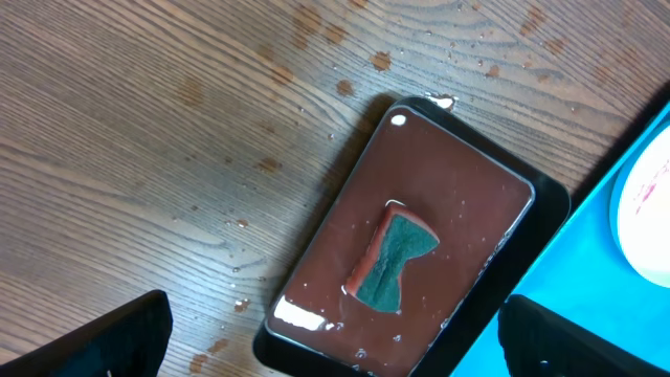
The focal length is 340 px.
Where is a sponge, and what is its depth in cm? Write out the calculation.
Location: (405, 240)
Endpoints: (365, 303), (417, 217)
Span in pixels = √((417 - 365)² + (303 - 217)²) = 100 px
Actual span ≈ 9.8 cm
Depth = focal length × actual span / span in pixels = 340 × 9.8 / 100 = 33.3 cm
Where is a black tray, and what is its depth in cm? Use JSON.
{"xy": [280, 354], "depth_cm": 32.9}
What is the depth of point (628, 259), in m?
0.343
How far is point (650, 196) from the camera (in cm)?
33.5
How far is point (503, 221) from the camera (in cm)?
33.1
